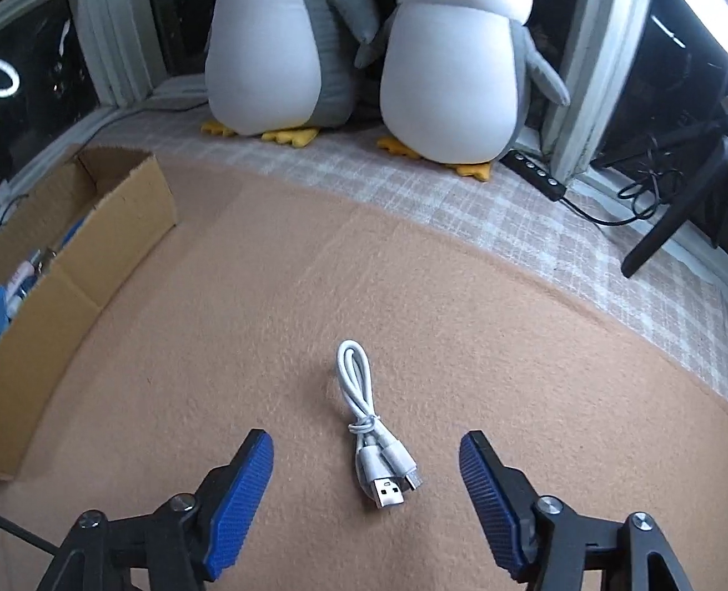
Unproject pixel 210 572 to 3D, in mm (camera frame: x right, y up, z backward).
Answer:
(-34, -57, -49)

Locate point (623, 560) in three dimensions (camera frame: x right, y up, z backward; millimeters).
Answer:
(63, -59, -44)

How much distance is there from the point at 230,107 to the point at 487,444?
13.72 inches

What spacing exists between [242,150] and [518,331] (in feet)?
0.96

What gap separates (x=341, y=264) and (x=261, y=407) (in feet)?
0.32

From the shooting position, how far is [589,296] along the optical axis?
0.20m

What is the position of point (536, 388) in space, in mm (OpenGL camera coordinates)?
(94, -47, -164)

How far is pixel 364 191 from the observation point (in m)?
0.26

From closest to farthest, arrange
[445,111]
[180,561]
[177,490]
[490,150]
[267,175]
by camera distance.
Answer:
[180,561]
[177,490]
[445,111]
[490,150]
[267,175]

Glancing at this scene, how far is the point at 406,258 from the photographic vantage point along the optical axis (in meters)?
0.21

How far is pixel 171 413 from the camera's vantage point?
0.15 m

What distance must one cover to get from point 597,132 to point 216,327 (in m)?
0.35

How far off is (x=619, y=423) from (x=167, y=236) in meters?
0.34

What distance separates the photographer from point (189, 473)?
13.6 cm

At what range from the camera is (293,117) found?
28.8cm

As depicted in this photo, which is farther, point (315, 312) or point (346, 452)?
point (315, 312)

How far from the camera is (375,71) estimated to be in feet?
0.93

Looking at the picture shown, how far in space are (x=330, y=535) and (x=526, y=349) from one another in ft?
0.47

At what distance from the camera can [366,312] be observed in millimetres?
191

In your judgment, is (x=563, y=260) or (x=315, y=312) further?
(x=563, y=260)

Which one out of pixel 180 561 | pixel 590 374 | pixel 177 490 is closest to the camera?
pixel 180 561

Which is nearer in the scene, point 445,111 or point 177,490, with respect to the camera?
point 177,490

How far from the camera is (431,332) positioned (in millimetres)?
184
